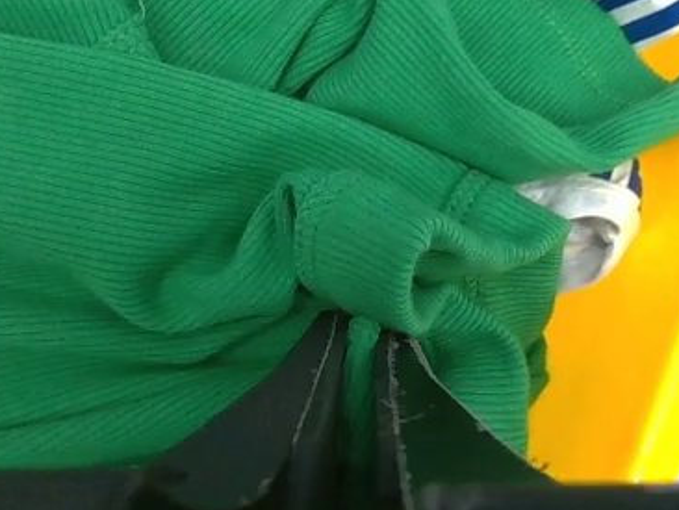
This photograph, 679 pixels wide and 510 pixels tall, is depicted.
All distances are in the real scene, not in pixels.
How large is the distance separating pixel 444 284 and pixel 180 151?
0.172 feet

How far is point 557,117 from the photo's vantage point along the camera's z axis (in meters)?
0.152

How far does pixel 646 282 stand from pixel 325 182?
7.1 cm

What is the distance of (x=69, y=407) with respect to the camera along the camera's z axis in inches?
5.46

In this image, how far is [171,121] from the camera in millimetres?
127

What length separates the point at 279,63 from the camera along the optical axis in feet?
0.459

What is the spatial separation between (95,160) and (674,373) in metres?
0.111

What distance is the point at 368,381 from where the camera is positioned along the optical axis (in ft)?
0.363

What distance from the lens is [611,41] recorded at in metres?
0.158

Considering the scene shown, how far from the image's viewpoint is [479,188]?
0.142 meters

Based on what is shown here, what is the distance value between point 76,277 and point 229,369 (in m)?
0.033

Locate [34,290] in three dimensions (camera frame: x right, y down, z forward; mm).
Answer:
(-54, 6, 134)

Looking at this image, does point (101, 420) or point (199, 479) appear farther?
point (101, 420)

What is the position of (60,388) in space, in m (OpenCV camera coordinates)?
(-0.051, 0.024, 0.139)

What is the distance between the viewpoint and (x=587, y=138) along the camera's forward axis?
14.4 cm

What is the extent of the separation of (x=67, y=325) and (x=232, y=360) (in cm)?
3.0

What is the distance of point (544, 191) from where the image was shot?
0.495 feet

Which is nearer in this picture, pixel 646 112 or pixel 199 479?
pixel 199 479

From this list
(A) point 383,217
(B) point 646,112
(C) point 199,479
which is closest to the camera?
(C) point 199,479

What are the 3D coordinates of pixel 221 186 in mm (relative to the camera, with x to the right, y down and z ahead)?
(-21, -13, 133)

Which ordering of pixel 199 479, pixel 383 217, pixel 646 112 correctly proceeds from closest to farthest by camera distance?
pixel 199 479
pixel 383 217
pixel 646 112

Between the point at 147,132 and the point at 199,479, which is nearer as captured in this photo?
the point at 199,479

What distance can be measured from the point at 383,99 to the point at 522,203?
0.035 m
